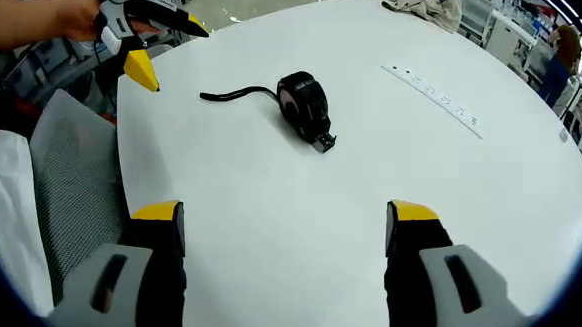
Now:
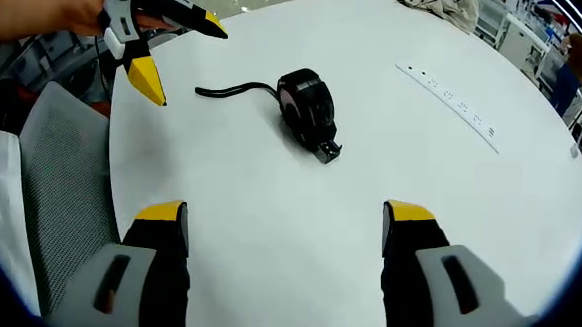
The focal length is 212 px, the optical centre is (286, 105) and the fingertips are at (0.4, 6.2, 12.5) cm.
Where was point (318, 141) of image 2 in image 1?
[315, 134]
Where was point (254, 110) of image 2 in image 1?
[255, 111]
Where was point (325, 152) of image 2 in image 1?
[322, 143]
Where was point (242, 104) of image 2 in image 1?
[243, 106]
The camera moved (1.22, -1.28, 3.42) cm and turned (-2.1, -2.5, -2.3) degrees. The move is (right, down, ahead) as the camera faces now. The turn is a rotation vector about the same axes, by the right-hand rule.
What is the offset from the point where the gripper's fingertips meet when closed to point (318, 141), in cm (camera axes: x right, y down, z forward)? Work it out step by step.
In image 1: (315, 134)
Lens distortion: small
Without the rotation = (315, 134) rotated by (2.1, 2.5, 2.3) degrees = (323, 128)
Disparity in y = 128 − 141 = -13 px
Pixels from centre = 128 − 105 = 23 px
Depth = (focal length × move down − pixels from centre × move ahead) / disparity = (212 × (-1.28) − 23 × 3.42) / (-13) = (-271.36 − 78.66) / (-13) = -350.02 / (-13) = 26.9 cm
Right of the camera = (x − centre x) × depth / focal length = (318 − 286) × 26.9 / 212 = 4.1 cm
Down from the camera = (y − centre y) × depth / focal length = (141 − 105) × 26.9 / 212 = 4.6 cm
From the fingertips = (right, down, depth) − fingertips = (4.1, 4.6, 26.9) − (0.4, 6.2, 12.5) = (3.7, -1.6, 14.4) cm
Would closing now pinch that exact spot? no
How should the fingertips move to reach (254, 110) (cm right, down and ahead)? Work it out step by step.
In image 1: (255, 111)
Lens distortion: small
Without the rotation = (255, 111) rotated by (2.1, 2.5, 2.3) degrees = (264, 102)
Disparity in x = 264 − 254 = 10 px
Pixels from centre = 264 − 286 = -22 px
Depth = (focal length × move right − pixels from centre × move ahead) / disparity = (212 × 1.22 − (-22) × 3.42) / 10 = (258.64 − (-75.24)) / 10 = 333.88 / 10 = 33.4 cm
Right of the camera = (x − centre x) × depth / focal length = (254 − 286) × 33.4 / 212 = -5.0 cm
Down from the camera = (y − centre y) × depth / focal length = (110 − 105) × 33.4 / 212 = 0.8 cm
From the fingertips = (right, down, depth) − fingertips = (-5.0, 0.8, 33.4) − (0.4, 6.2, 12.5) = (-5.4, -5.4, 20.9) cm
Would closing now pinch that exact spot? no
